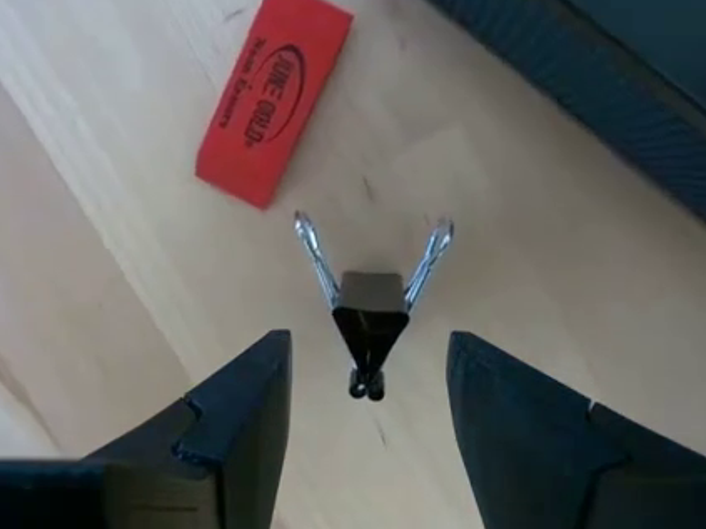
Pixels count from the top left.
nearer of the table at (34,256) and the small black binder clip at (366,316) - the small black binder clip
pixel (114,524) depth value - 3.5 centimeters
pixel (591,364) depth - 14.5 centimeters
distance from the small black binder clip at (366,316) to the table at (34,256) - 9.8 centimeters
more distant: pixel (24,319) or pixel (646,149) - pixel (24,319)
